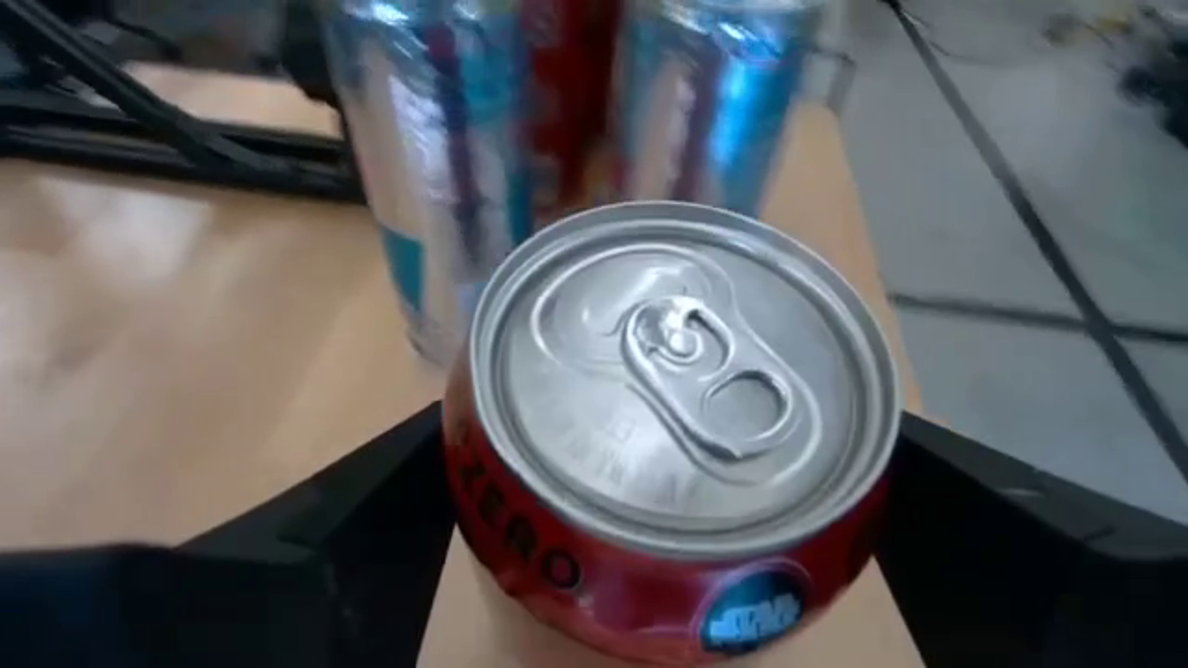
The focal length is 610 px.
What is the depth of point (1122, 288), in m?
1.916
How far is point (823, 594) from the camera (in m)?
0.076
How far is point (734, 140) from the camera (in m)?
0.159
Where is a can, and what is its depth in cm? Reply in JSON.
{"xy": [711, 52], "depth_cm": 14.9}
